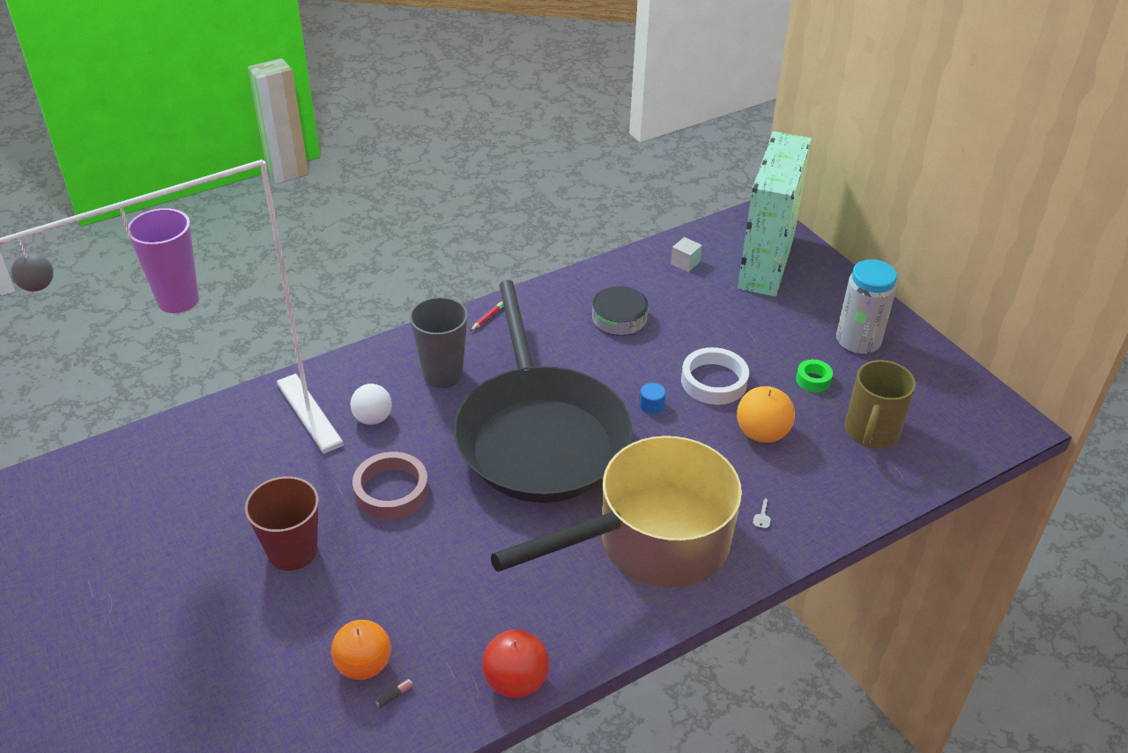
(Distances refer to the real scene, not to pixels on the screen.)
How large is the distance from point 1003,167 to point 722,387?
0.481 metres

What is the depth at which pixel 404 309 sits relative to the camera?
10.545ft

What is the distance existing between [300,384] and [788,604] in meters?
1.288

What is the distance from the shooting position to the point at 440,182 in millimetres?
3670

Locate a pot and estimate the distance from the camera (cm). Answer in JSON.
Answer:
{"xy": [656, 504], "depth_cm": 153.0}

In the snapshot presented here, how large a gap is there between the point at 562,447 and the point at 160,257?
0.580 meters

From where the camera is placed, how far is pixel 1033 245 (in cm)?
158.0

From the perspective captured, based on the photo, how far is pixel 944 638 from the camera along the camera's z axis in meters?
2.065

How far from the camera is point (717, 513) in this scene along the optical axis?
1521mm

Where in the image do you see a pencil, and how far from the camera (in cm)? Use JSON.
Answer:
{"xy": [488, 316], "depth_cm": 179.7}

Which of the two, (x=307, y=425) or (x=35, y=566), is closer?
(x=35, y=566)

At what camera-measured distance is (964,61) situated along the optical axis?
5.160ft

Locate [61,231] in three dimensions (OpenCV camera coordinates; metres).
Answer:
(-1.483, -0.428, 3.449)

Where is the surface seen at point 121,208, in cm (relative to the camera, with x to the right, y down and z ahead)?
(-49.1, -18.6, 129.5)

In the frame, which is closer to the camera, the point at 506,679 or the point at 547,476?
the point at 506,679

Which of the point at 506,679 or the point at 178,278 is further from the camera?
the point at 178,278

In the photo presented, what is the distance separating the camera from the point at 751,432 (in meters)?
1.590

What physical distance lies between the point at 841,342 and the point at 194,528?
961 mm

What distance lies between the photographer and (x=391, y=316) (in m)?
3.191
